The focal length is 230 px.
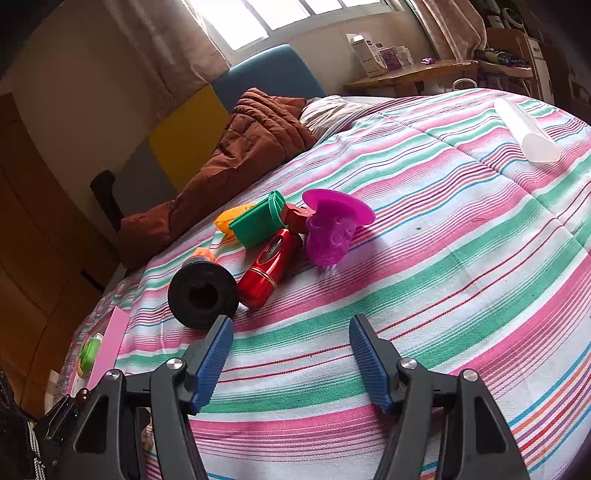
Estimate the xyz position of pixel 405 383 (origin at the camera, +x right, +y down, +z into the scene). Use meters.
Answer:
(0.042, 0.046, 0.066)

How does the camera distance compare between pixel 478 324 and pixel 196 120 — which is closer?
pixel 478 324

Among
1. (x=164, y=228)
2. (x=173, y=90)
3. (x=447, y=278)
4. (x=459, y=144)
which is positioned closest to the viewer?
(x=447, y=278)

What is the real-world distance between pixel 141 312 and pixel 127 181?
3.169 ft

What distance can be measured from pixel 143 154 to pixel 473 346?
3.883 ft

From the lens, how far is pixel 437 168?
173 millimetres

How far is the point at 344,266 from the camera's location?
0.160 m

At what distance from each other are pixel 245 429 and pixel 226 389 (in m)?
0.034

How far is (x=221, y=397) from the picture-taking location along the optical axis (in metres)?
0.125

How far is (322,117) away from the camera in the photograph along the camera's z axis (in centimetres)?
44.5

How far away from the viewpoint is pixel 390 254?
0.461 feet

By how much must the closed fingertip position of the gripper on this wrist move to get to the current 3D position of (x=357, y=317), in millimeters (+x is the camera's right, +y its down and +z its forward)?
(33, -6, -19)

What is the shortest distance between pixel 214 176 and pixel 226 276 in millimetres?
269

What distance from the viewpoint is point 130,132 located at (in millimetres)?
887

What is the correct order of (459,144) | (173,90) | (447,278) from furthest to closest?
(173,90)
(459,144)
(447,278)

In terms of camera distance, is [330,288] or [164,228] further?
[164,228]

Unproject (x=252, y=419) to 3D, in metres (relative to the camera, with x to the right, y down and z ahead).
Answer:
(-0.022, 0.093, 0.106)

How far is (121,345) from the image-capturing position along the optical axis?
0.246m

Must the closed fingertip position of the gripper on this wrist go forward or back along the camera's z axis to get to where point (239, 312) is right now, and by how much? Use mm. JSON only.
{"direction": "forward", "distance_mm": 51}

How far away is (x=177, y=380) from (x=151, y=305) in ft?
0.842

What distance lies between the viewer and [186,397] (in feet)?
0.206

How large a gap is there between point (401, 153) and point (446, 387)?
0.802 feet

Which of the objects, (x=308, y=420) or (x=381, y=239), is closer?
(x=308, y=420)

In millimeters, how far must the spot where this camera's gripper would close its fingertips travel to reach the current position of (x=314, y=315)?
19

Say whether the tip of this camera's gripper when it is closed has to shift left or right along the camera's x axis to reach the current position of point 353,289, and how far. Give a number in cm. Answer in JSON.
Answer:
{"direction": "right", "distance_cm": 3.9}

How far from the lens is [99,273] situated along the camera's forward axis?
108.1 cm

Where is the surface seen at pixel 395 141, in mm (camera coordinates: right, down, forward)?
(137, -152, 245)
